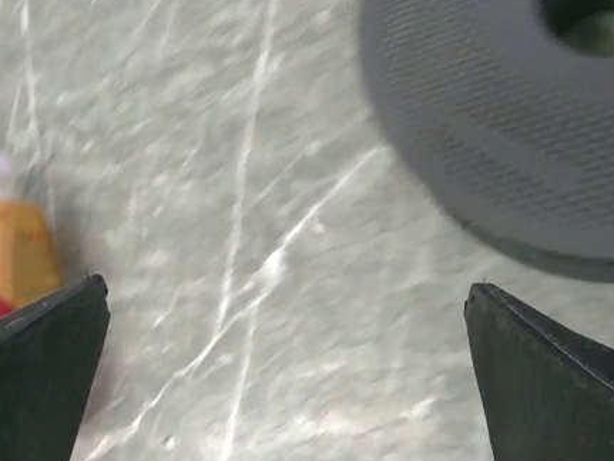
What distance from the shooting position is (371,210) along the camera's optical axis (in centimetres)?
31.3

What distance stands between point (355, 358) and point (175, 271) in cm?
11.8

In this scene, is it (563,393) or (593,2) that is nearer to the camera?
(563,393)

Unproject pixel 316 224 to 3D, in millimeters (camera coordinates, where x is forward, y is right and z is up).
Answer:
(324, 5, 3)

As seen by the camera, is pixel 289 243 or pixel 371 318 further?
pixel 289 243

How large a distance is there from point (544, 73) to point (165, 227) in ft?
0.74

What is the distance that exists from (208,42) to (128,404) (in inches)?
8.66

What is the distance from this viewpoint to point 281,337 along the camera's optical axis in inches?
12.52

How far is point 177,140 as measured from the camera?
37.4cm

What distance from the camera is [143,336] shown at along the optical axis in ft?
1.16

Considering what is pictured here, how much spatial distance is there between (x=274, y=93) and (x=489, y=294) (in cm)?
24.5

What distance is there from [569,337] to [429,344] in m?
0.18

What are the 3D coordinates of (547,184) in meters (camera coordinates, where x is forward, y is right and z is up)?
(0.216, 0.085, 0.016)

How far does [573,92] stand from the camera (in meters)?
0.22

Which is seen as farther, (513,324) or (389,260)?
(389,260)

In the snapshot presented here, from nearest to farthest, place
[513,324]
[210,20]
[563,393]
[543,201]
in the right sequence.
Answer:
[563,393] → [513,324] → [543,201] → [210,20]

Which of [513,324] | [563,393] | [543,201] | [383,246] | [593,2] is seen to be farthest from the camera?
[383,246]

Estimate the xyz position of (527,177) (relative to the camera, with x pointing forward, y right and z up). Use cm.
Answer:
(22.0, 7.9, 1.9)

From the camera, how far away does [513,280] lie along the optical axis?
0.28m

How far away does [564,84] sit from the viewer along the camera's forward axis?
221mm

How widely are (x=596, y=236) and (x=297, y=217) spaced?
16.0cm

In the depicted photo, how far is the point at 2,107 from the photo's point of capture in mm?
449

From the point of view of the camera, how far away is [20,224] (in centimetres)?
35.9
